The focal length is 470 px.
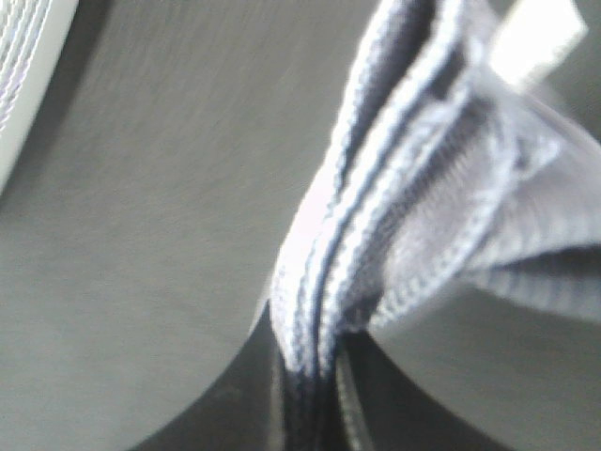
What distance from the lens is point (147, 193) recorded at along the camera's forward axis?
431mm

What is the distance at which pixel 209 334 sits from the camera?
0.38 m

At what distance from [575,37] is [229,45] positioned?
0.28 meters

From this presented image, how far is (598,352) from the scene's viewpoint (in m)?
0.32

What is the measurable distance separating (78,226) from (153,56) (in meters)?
0.18

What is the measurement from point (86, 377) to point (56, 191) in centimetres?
17.7

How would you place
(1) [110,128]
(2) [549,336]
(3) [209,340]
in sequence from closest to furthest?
(2) [549,336], (3) [209,340], (1) [110,128]

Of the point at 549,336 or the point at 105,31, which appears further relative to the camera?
the point at 105,31

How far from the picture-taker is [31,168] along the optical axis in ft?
1.54

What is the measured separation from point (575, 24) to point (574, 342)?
227 millimetres

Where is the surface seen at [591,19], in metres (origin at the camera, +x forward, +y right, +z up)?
(0.345, 0.212, 0.139)

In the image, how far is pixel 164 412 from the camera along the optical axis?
39.0 centimetres

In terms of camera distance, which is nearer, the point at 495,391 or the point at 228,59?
the point at 495,391

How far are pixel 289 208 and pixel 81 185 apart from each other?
8.43 inches

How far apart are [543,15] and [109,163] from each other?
15.25 inches

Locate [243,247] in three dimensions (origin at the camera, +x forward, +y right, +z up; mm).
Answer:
(381, -46, -31)

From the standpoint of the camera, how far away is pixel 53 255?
44.8cm

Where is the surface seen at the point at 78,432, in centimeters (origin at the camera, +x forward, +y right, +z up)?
(40.7, -19.1, -19.2)

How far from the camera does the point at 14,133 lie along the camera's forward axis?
0.46 m

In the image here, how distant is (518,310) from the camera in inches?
13.12

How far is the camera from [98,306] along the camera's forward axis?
16.82 inches

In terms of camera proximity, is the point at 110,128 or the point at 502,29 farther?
the point at 110,128

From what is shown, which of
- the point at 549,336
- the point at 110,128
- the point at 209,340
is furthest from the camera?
the point at 110,128
